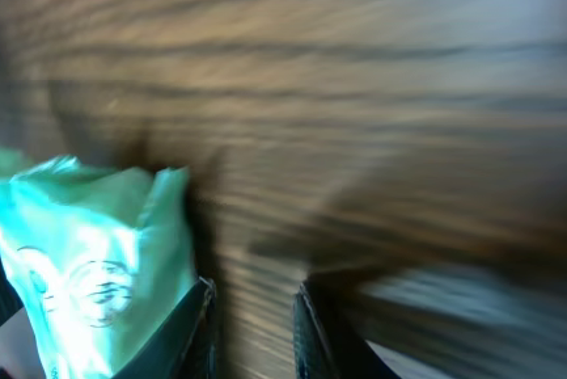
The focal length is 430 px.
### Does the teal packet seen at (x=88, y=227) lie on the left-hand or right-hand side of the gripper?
Confirmed: left.

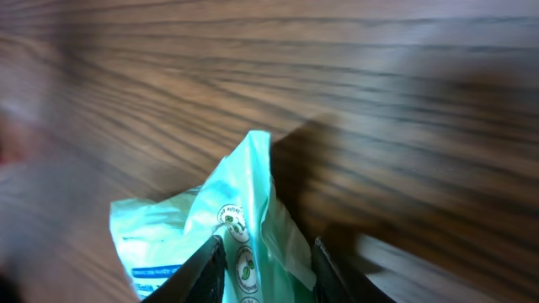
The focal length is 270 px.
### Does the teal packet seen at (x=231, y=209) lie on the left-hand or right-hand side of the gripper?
Confirmed: left.

